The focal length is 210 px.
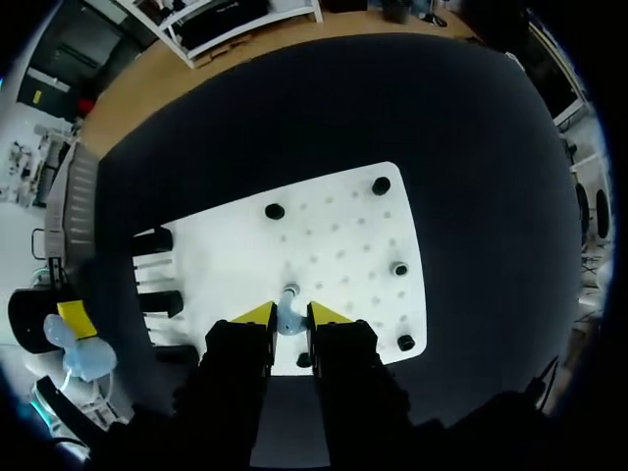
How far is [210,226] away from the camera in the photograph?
0.175 meters

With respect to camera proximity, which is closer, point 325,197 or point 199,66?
point 325,197

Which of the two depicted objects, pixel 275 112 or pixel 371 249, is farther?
pixel 275 112

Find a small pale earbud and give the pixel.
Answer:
(288, 303)

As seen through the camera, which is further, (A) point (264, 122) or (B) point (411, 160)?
(A) point (264, 122)

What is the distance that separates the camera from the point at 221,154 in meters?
0.185

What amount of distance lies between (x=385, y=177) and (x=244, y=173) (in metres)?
0.119

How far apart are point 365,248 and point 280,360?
0.392 feet

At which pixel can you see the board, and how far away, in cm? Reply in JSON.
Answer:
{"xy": [334, 235], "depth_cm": 15.3}

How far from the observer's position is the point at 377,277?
0.475ft

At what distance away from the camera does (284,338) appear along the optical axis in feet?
0.508

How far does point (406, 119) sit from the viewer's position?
0.497 feet

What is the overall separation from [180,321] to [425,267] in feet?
0.779

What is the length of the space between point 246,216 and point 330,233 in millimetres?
69

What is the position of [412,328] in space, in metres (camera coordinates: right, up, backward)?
(0.090, -0.080, -0.136)

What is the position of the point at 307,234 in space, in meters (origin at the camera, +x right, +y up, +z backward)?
(0.005, -0.004, -0.157)

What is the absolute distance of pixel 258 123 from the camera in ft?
0.588

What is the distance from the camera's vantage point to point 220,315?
0.548 feet

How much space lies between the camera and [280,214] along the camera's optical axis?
0.155 m
